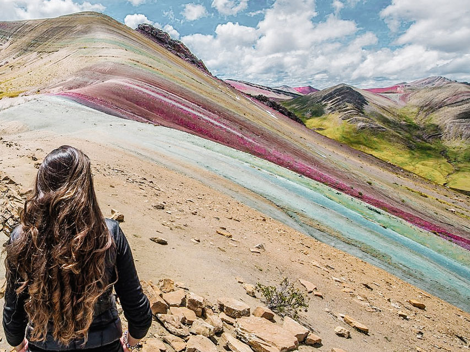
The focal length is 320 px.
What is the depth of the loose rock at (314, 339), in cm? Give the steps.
Edge pixels: (304, 340), (322, 340)
Actual size ~ 34.1 cm
Apparent size = 322 - 304 = 18 px
Distance from the camera = focal length * actual size / apparent size = 320 * 34.1 / 18 = 606.2 cm
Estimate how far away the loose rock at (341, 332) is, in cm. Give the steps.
Edge pixels: (334, 329), (350, 334)
Actual size ~ 39.0 cm
Apparent size = sqrt((350 - 334)**2 + (334 - 329)**2) = 17 px
Distance from the camera = focal length * actual size / apparent size = 320 * 39.0 / 17 = 734.1 cm
